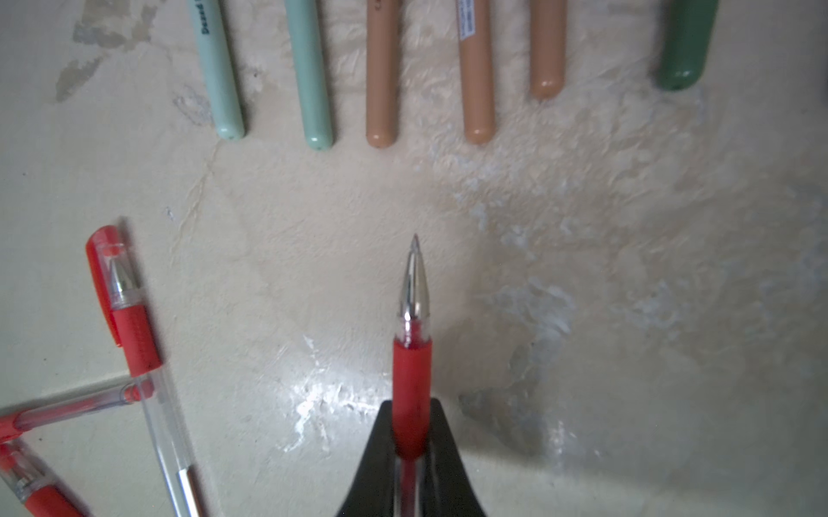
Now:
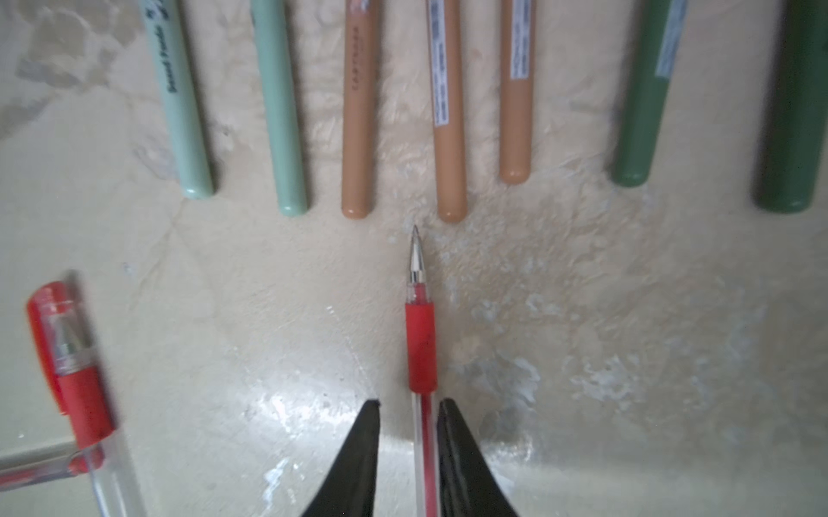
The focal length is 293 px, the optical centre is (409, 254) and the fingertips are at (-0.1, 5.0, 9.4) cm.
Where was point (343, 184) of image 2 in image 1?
[367, 114]
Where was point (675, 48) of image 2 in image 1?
out of view
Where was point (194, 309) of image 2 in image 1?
[229, 248]
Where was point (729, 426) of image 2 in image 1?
[802, 357]
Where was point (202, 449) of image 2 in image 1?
[239, 382]
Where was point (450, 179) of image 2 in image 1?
[477, 94]
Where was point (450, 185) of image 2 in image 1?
[478, 101]
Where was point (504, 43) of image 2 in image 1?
out of view
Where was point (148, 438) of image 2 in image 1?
[190, 371]
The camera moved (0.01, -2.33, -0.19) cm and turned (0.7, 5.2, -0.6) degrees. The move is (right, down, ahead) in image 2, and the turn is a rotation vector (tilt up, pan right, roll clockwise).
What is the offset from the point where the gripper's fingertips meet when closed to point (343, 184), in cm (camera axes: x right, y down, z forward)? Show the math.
In image 1: (367, 114)
Lens distortion: small
With the camera's turn undone = (367, 114) rotated by (-0.7, -5.2, 0.6) degrees = (341, 115)
Disparity in y = 115 - 184 = -69 px
Pixels from centre = 115 - 254 = -139 px
Depth = (focal length * move down - pixels from centre * move ahead) / disparity = (293 * (-2.33) - (-139) * (-0.19)) / (-69) = (-682.69 - 26.41) / (-69) = -709.1 / (-69) = 10.3 cm
Right of the camera ~ -2.3 cm
Down from the camera ~ -2.3 cm
Offset = (right, down, depth) - fingertips = (-2.3, -2.3, 10.3) - (-0.1, 5.0, 9.4) = (-2.2, -7.3, 0.9) cm
Between the fingers? no
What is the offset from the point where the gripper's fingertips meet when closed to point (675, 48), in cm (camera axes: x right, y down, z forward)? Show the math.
In image 1: out of view, so can't triangulate
Depth by eye ~ 9.0 cm
Right of the camera ~ 8.2 cm
Down from the camera ~ -5.9 cm
Offset = (right, down, depth) - fingertips = (8.2, -5.9, 9.0) - (-0.1, 5.0, 9.4) = (8.3, -10.9, -0.4) cm
Between the fingers? no
